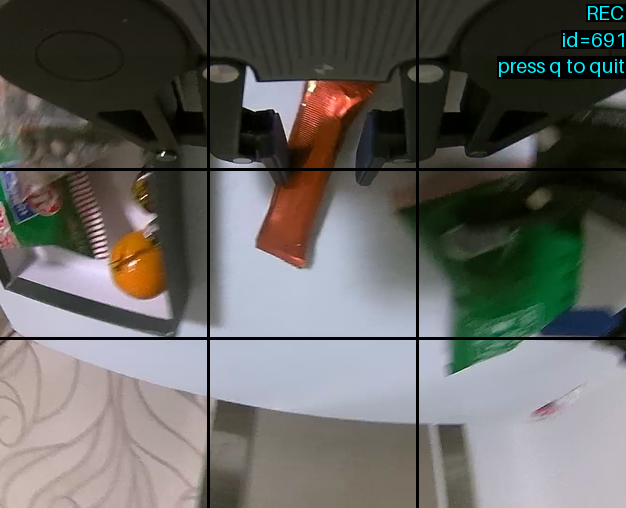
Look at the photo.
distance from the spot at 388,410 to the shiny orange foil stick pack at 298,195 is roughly 11 inches
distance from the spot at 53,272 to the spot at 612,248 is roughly 17 inches
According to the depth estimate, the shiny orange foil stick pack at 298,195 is 7 inches from the camera.
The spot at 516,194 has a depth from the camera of 5 inches.
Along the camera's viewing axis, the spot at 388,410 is 13 inches out.
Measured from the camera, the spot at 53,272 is 9 inches away.
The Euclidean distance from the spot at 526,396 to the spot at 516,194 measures 12 inches.
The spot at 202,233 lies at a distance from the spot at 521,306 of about 7 inches.
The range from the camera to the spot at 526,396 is 13 inches.
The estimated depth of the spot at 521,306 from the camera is 6 inches.
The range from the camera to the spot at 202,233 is 8 inches.
